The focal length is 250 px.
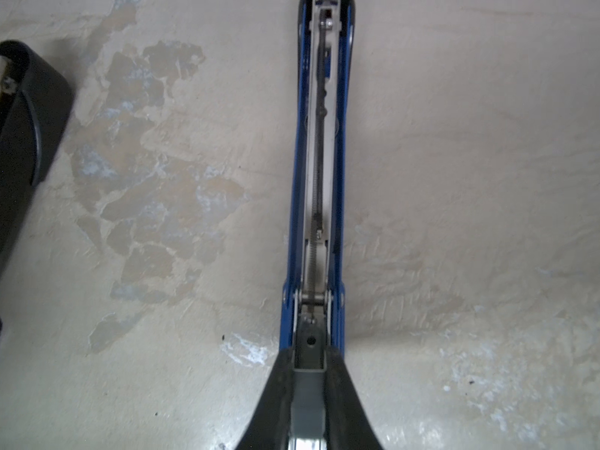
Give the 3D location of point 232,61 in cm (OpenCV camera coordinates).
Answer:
(-4.0, -9.2, 15.2)

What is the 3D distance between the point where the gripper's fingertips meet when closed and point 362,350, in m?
0.05

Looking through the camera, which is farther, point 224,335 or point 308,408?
point 224,335

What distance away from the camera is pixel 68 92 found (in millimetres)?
155

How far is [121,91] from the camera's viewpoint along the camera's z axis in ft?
0.51

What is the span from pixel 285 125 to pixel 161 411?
0.524ft

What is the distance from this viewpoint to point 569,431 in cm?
12.0

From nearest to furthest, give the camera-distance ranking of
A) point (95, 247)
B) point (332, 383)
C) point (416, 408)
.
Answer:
1. point (332, 383)
2. point (416, 408)
3. point (95, 247)

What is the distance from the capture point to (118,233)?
0.15m

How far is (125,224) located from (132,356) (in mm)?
68

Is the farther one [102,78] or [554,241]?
[102,78]

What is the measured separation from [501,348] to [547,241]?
2.27 inches

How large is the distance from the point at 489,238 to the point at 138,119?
20.8 centimetres

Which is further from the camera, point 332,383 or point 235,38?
point 235,38

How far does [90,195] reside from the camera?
0.15m

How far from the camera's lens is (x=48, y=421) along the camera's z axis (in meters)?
0.14

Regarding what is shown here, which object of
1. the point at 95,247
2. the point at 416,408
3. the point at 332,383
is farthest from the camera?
the point at 95,247

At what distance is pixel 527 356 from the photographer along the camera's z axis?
124 mm

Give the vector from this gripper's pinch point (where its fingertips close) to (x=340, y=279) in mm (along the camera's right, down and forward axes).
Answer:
(18, -24, 31)

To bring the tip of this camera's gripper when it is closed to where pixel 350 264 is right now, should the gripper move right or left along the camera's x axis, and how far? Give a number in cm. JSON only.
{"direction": "right", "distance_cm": 2.5}

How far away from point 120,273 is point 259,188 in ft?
0.29

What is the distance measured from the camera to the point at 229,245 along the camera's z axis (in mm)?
142

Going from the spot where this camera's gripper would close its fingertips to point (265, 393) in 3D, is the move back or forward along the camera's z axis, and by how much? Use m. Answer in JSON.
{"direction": "back", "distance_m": 0.022}

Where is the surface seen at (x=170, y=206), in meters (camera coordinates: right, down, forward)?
(-0.073, -0.010, 0.147)

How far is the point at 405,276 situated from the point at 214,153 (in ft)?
0.41

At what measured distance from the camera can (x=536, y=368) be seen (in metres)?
0.12

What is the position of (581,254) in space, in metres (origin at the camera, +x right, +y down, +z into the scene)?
(0.146, 0.014, 0.126)
